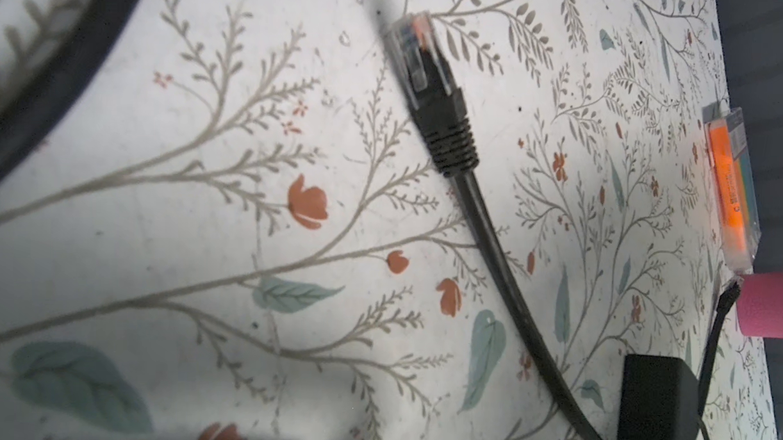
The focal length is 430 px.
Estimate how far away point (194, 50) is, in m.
0.087
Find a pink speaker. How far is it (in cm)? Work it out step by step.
Pixel: (778, 305)
Opposite edges: (776, 273), (778, 337)
Size in the image = sqrt((778 - 776)^2 + (337 - 273)^2) = 64 px
Actual size ≈ 5.9 cm
Depth = focal length * actual size / size in the image = 430 * 5.9 / 64 = 39.6 cm
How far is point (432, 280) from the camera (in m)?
0.131
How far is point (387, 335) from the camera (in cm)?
11.6
